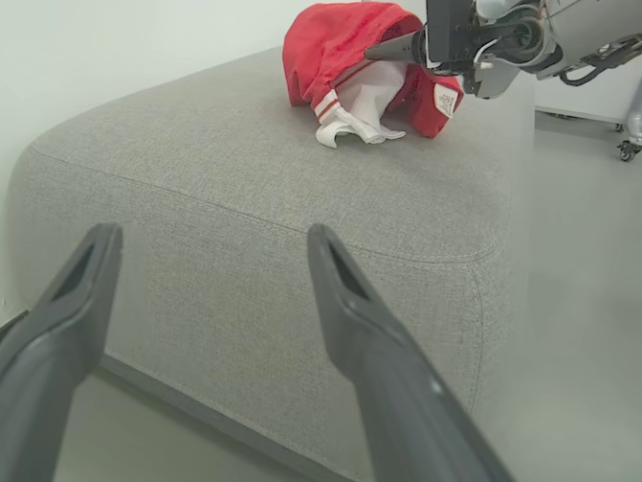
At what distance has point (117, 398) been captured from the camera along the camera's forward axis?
0.582 metres

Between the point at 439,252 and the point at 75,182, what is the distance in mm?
350

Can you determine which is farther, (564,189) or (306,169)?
(564,189)

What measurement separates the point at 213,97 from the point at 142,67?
22.5 cm

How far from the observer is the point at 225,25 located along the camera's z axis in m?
0.868

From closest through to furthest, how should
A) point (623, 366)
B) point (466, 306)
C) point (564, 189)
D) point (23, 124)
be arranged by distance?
point (466, 306) < point (23, 124) < point (623, 366) < point (564, 189)

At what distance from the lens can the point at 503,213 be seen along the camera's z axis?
446mm

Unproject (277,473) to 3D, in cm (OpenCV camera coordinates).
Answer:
(-4.9, 26.8, 54.5)

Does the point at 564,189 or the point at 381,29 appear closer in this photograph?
the point at 381,29

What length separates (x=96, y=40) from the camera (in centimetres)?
59.9

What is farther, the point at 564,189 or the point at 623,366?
the point at 564,189

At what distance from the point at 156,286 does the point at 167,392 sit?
15.2cm

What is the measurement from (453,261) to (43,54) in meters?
0.533

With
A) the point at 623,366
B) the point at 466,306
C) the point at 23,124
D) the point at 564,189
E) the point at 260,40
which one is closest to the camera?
the point at 466,306

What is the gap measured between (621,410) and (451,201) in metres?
0.512

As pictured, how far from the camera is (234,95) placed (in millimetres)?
574

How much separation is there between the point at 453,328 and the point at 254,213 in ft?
0.579

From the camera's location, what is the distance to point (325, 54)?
0.469 m

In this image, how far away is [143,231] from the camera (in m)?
0.418

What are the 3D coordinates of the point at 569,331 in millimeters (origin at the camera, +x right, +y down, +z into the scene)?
(404, 148, 877)

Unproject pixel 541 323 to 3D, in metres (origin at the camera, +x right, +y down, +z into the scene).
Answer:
(0.363, 0.137, 0.885)

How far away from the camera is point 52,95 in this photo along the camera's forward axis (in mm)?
553

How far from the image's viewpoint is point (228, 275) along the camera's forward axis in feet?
1.310
